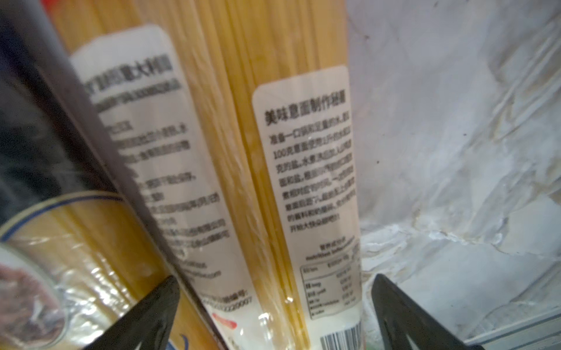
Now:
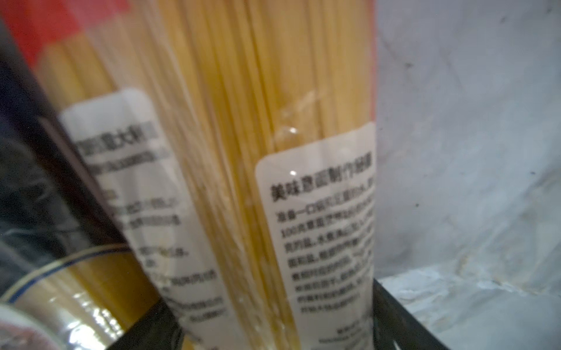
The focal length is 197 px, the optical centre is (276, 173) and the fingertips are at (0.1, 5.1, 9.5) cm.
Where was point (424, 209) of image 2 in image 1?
[384, 165]
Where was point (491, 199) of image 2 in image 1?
[435, 156]
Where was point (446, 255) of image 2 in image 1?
[403, 208]
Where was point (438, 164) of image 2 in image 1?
[393, 124]
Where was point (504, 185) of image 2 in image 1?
[444, 144]
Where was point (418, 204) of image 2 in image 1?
[378, 161]
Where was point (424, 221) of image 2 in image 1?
[384, 177]
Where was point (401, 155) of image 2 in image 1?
[363, 116]
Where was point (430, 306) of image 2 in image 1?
[392, 257]
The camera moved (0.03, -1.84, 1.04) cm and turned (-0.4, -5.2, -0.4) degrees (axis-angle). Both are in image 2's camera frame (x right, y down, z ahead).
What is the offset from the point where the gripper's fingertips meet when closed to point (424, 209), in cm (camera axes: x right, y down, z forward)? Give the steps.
Match in image 1: (384, 165)
Lens distortion: small
Without the rotation = (384, 165) rotated by (0.4, 5.2, 0.4) degrees = (409, 164)
Disparity in y = 164 − 209 = -45 px
Pixels from centre = 164 − 173 = -9 px
Depth = (focal length × move down − pixels from centre × move ahead) ÷ disparity = (197 × (-1.84) − (-9) × 1.04) ÷ (-45) = (-362.48 − (-9.36)) ÷ (-45) = -353.12 ÷ (-45) = 7.8 cm
Right of the camera = (x − centre x) × depth ÷ focal length = (424 − 276) × 7.8 ÷ 197 = 5.9 cm
Down from the camera = (y − centre y) × depth ÷ focal length = (209 − 173) × 7.8 ÷ 197 = 1.4 cm
Offset = (right, down, depth) − fingertips = (5.9, 1.4, 7.8) − (0.1, 5.1, 9.5) = (5.8, -3.7, -1.7) cm
Is that point where the fingertips would close? no
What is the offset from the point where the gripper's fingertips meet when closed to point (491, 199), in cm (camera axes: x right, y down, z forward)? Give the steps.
Match in image 1: (435, 156)
Lens distortion: small, but non-square pixels can throw off triangulation
Depth ≈ 8.3 cm
Right of the camera = (x − centre x) × depth ÷ focal length = (491 − 276) × 8.3 ÷ 197 = 9.1 cm
Down from the camera = (y − centre y) × depth ÷ focal length = (199 − 173) × 8.3 ÷ 197 = 1.1 cm
Offset = (right, down, depth) − fingertips = (9.1, 1.1, 8.3) − (0.1, 5.1, 9.5) = (9.0, -4.0, -1.2) cm
Is that point where the fingertips would close? no
